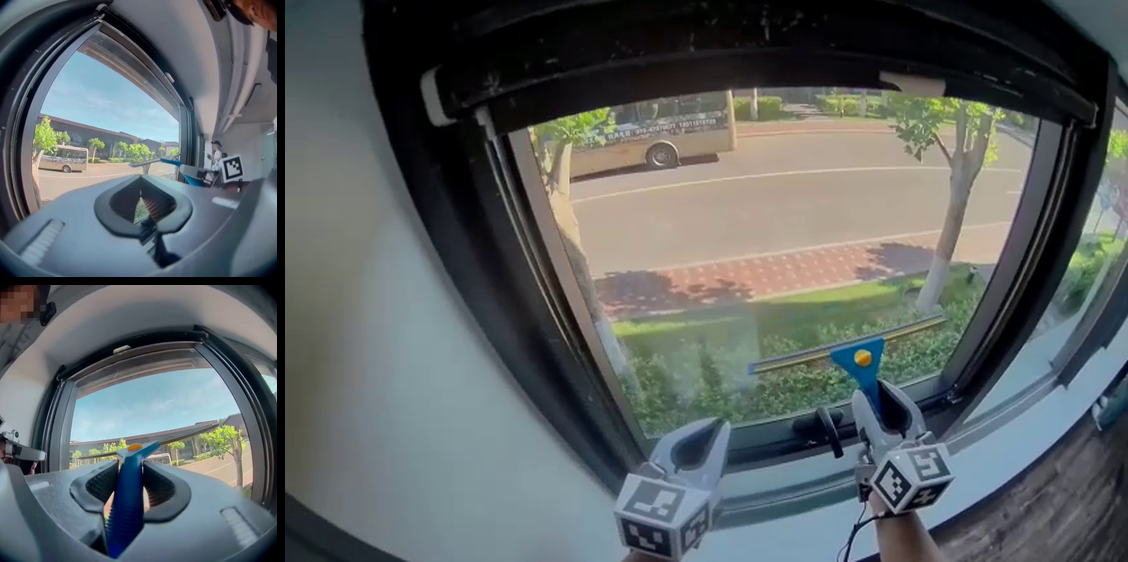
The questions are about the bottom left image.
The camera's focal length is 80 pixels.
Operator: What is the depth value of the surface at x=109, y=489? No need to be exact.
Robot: 7 cm
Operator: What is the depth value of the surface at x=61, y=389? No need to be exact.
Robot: 36 cm
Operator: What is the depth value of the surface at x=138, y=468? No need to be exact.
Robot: 9 cm
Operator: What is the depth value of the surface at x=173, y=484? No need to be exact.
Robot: 5 cm
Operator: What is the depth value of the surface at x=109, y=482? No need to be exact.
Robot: 7 cm
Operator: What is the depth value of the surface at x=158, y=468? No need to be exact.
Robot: 8 cm
